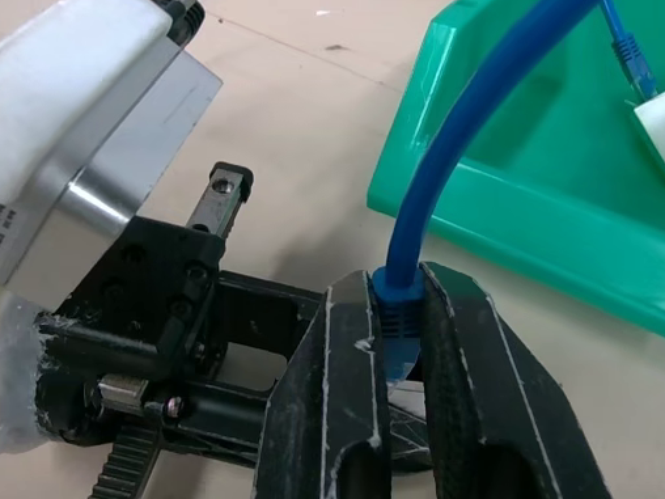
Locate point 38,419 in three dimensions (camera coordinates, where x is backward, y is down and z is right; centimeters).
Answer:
(-12.1, 3.9, -6.8)

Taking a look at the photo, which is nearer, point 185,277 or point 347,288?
point 347,288

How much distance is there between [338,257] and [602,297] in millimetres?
93

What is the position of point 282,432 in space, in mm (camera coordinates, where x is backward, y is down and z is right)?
(-62, 22, -6)

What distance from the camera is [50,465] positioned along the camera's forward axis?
0.506ft

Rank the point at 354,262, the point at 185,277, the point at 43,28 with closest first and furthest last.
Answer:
the point at 43,28 < the point at 185,277 < the point at 354,262

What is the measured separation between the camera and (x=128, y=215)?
83 mm

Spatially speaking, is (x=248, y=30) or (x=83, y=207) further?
(x=248, y=30)

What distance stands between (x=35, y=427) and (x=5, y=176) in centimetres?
7.6

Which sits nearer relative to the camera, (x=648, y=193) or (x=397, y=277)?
(x=397, y=277)

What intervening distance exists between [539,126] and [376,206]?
11.3 cm

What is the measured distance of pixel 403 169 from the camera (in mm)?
162

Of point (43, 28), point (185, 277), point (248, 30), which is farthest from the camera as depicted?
point (248, 30)

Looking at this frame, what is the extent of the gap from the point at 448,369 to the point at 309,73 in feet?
0.791

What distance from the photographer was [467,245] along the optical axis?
0.159 metres

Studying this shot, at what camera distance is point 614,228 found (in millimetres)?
141

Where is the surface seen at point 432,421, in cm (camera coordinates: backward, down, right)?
(-7.8, 2.6, 1.5)

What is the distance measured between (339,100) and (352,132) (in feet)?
0.095

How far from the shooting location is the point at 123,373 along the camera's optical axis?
0.120 meters

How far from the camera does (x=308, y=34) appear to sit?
308mm

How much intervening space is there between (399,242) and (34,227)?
2.27 inches

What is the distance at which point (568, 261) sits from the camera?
14.6cm

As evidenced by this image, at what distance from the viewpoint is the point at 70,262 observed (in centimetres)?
8.6
